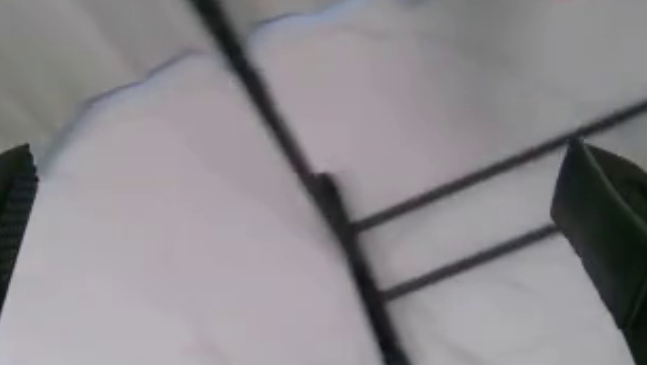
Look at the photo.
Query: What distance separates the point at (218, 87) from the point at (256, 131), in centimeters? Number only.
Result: 17
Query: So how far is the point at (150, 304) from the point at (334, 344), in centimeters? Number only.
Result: 36
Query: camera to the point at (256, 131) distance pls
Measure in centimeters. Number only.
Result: 141
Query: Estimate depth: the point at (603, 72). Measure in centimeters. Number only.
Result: 128
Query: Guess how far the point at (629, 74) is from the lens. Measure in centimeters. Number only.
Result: 126
